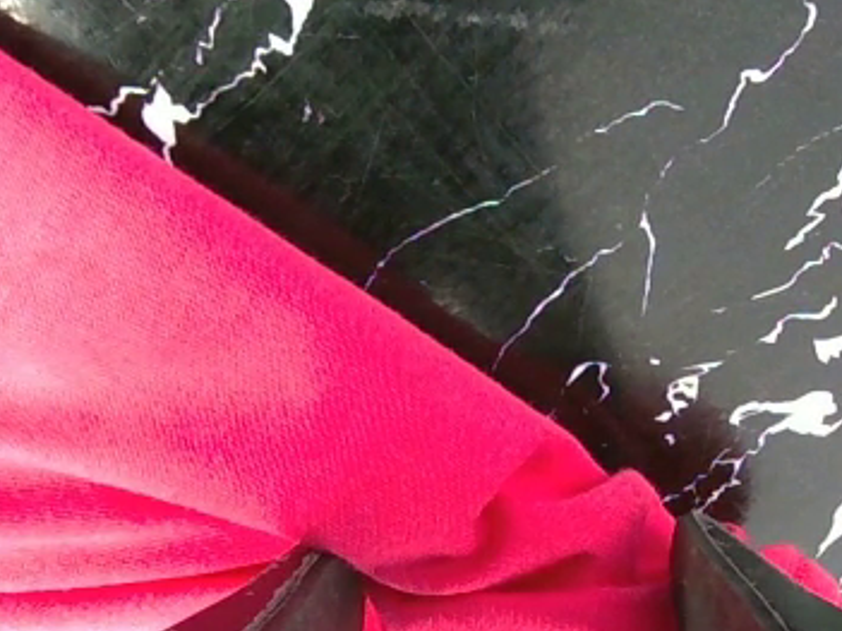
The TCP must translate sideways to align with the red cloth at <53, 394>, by 5.6 cm left.
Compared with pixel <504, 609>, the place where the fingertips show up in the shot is higher.
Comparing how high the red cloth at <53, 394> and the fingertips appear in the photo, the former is higher.
